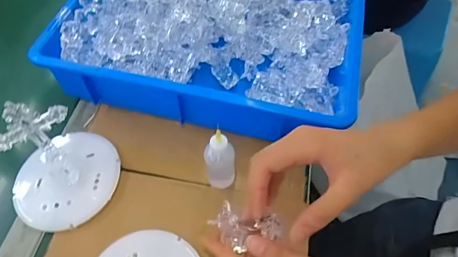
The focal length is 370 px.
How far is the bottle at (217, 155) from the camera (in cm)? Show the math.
Edge pixels: (216, 130), (227, 187)
Actual size ~ 6.8 cm
Apparent size = sqrt((227 - 216)**2 + (187 - 130)**2) = 58 px
Distance from the camera = focal length * actual size / apparent size = 370 * 6.8 / 58 = 43.4 cm
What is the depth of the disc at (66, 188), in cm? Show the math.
Edge pixels: (14, 182), (118, 182)
Actual size ~ 12.9 cm
Apparent size = 118 - 14 = 104 px
Distance from the camera = focal length * actual size / apparent size = 370 * 12.9 / 104 = 45.9 cm
